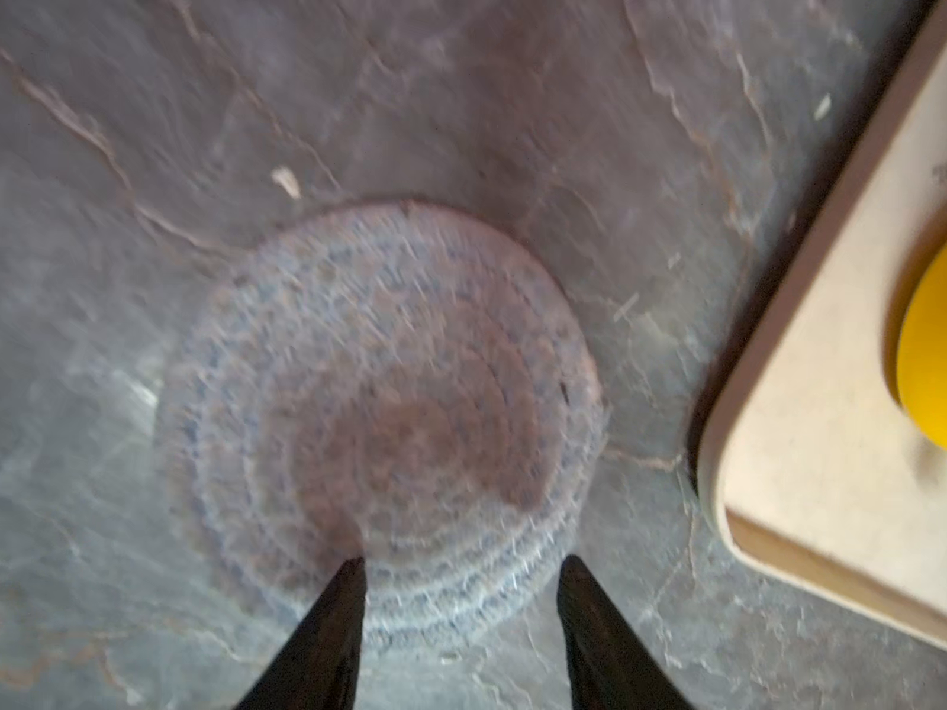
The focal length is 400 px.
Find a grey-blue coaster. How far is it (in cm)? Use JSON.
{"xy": [390, 400], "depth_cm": 9.8}
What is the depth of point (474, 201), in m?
0.093
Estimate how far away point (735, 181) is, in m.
0.109
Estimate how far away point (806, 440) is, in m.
0.133
